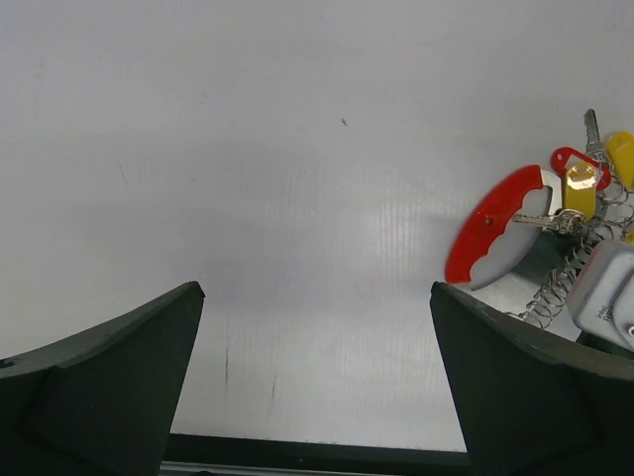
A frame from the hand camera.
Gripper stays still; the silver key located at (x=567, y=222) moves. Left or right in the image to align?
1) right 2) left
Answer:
2
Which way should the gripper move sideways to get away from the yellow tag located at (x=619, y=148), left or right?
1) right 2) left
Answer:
2
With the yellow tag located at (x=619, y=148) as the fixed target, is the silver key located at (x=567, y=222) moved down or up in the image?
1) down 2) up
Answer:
2
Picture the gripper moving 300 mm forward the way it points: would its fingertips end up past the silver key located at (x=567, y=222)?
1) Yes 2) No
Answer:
1
